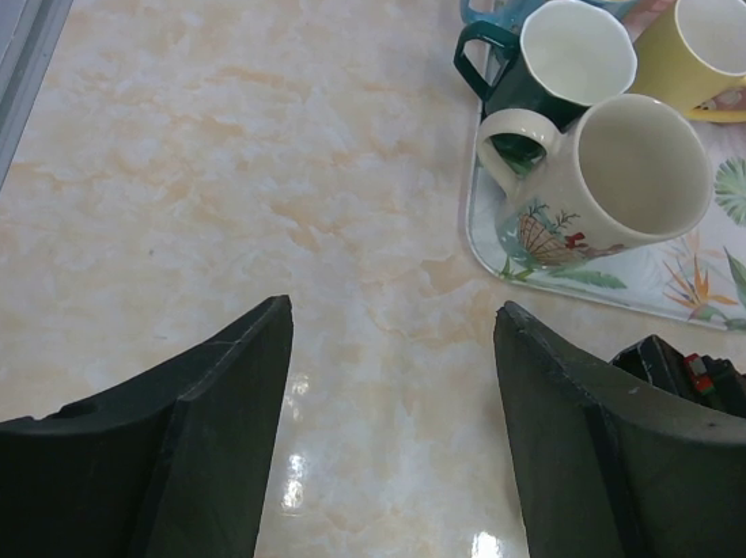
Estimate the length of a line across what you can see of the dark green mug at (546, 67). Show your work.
Physical size ~ 11.5 cm
Edge pixels: (472, 88), (631, 45)
Size in pixels = sqrt((631 - 472)**2 + (88 - 45)**2) = 165 px
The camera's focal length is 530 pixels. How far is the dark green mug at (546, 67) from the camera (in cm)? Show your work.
Depth = focal length * physical size / size in pixels = 530 * 11.5 / 165 = 36.9 cm
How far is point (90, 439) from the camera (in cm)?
5.3
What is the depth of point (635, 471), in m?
0.062
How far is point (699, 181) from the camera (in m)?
0.321
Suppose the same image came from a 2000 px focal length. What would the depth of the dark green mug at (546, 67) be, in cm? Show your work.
Depth = focal length * physical size / size in pixels = 2000 * 11.5 / 165 = 139.4 cm
